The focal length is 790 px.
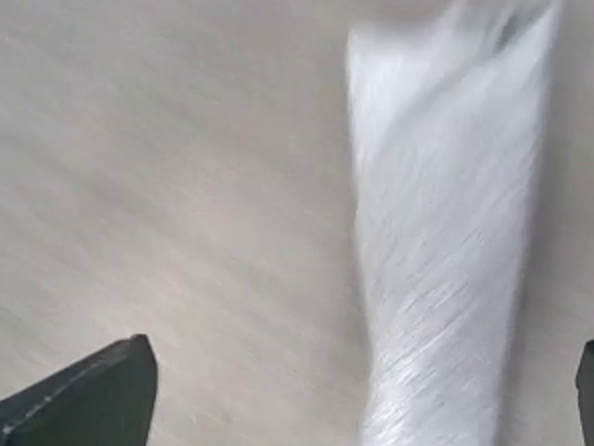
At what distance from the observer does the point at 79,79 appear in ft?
1.100

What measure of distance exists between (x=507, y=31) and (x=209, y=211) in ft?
0.434

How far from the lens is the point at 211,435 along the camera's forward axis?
0.308 m

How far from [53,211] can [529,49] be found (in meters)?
0.200

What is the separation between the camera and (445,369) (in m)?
0.282

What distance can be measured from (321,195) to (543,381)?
108mm

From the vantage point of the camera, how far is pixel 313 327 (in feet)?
0.980

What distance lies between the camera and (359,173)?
0.968 feet

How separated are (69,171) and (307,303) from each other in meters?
0.115

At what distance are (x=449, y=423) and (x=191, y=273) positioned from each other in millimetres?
116

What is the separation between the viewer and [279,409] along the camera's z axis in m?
0.300

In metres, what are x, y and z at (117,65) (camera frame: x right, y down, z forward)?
(-0.072, -0.063, 0.331)

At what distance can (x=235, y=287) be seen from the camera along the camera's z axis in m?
0.309

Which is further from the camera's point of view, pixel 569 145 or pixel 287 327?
pixel 287 327

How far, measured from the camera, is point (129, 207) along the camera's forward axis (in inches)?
12.79

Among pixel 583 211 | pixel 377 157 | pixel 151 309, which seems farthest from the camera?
pixel 151 309

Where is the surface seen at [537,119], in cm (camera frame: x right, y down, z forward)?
(8.7, -3.8, 27.8)

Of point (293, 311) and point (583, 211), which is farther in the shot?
point (293, 311)

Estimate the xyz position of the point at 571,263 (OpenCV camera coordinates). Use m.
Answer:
(0.098, 0.014, 0.272)

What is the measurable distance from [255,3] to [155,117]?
0.060 m

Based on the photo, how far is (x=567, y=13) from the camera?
0.278 m

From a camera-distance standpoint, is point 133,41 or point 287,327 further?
point 133,41

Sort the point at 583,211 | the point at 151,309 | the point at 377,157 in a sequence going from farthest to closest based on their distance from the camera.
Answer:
the point at 151,309 → the point at 377,157 → the point at 583,211
